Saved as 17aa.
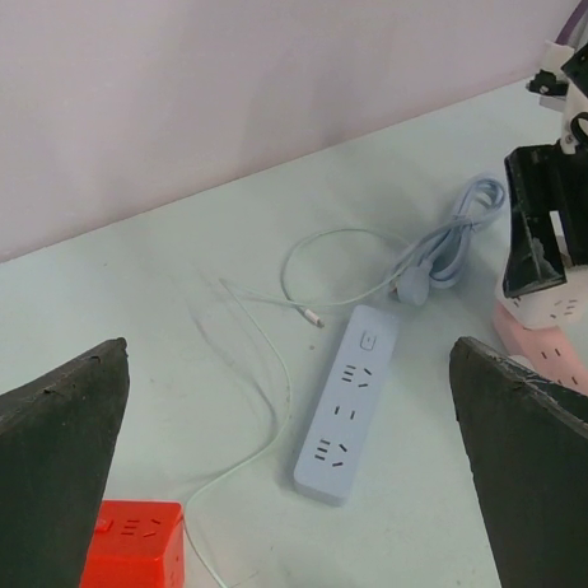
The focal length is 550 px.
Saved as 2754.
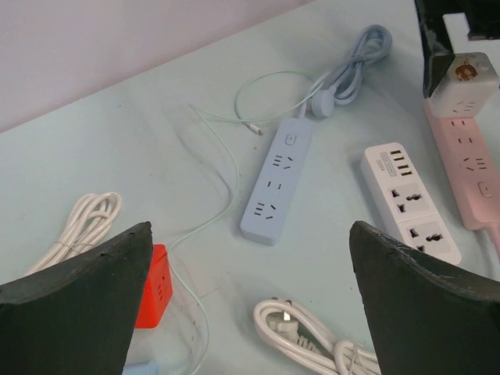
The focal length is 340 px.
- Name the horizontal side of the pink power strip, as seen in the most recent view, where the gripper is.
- Left.
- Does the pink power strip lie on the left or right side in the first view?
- Right.
